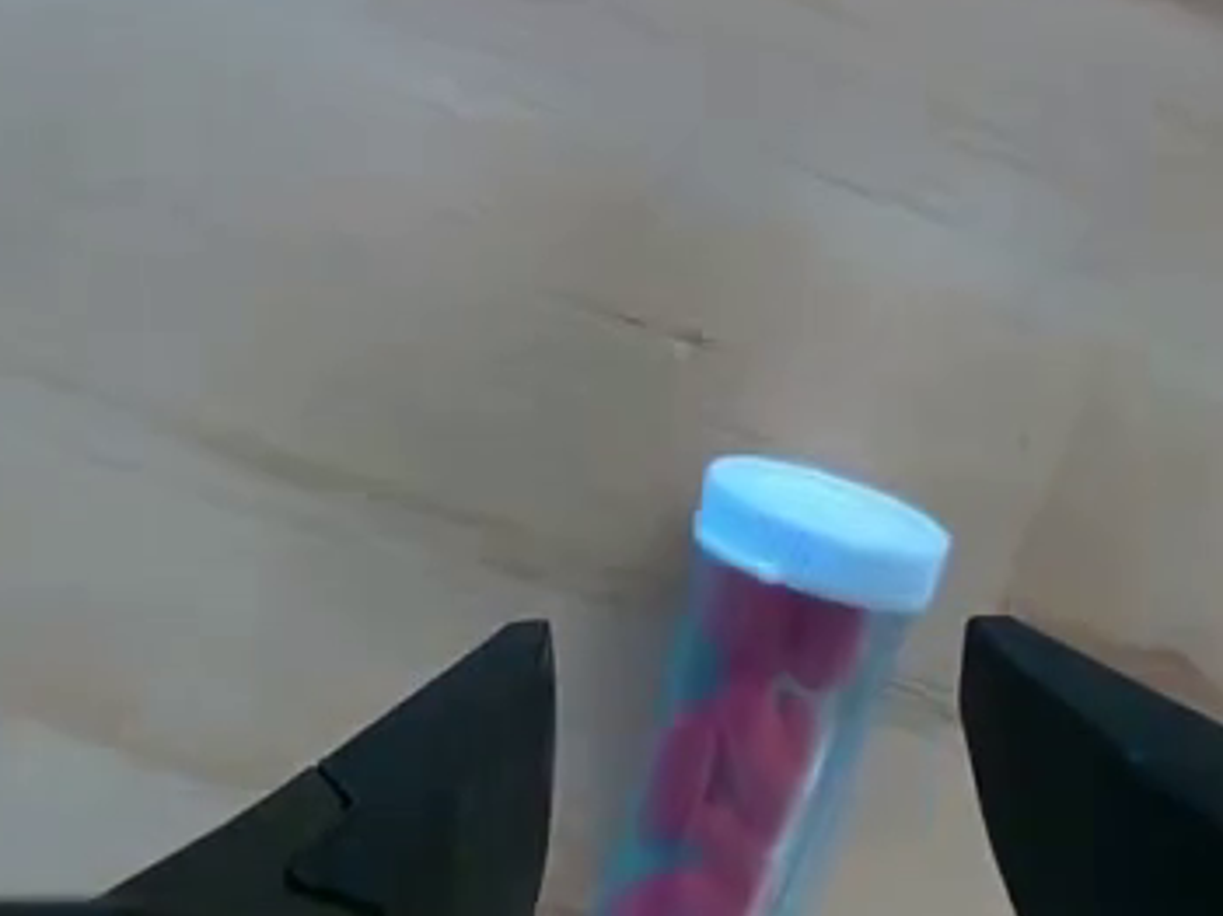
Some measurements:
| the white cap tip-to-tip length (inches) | 1.1 |
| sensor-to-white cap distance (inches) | 4.6 |
